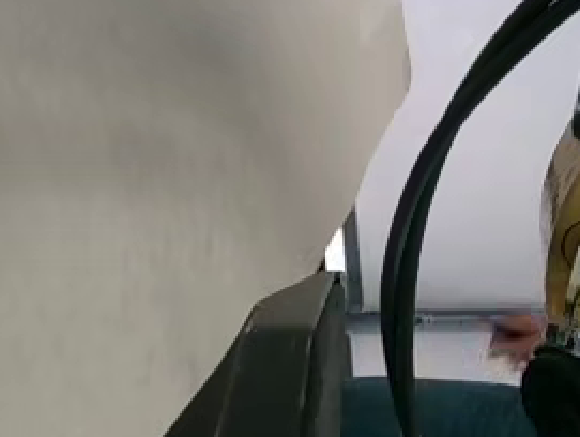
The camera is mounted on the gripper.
est. distance the surface at (474, 97) to the surface at (82, 121): 104 millimetres.
the surface at (78, 225) depth value: 231 millimetres.
measured depth of the surface at (474, 97): 206 millimetres.
the surface at (43, 399) distance to camera: 213 millimetres.
the surface at (129, 358) depth: 250 millimetres.
